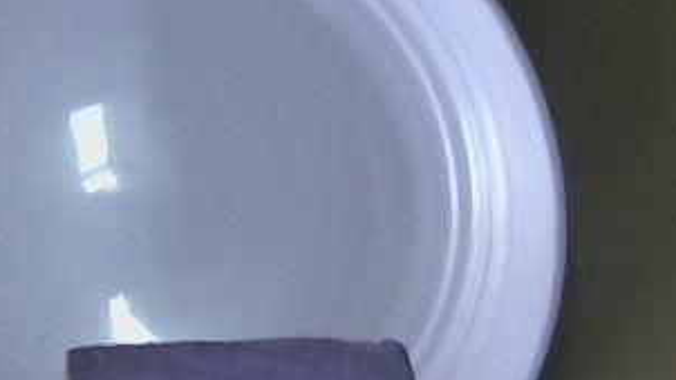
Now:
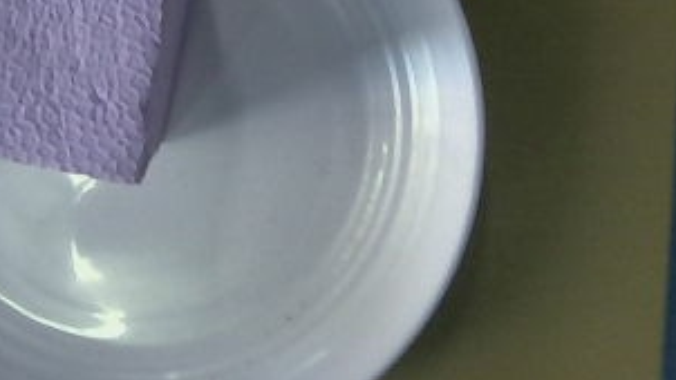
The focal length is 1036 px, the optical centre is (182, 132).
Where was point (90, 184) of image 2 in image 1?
[94, 276]
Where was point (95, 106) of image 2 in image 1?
moved
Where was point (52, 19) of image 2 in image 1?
moved
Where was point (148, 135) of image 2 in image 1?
moved
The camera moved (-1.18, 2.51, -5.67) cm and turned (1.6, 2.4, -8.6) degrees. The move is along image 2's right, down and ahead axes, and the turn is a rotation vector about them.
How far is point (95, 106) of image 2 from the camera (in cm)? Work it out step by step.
In image 1: it moved, so can't triangulate
Estimated depth ≈ 25.9 cm
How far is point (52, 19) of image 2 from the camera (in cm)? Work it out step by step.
In image 1: it moved, so can't triangulate
Estimated depth ≈ 25.7 cm
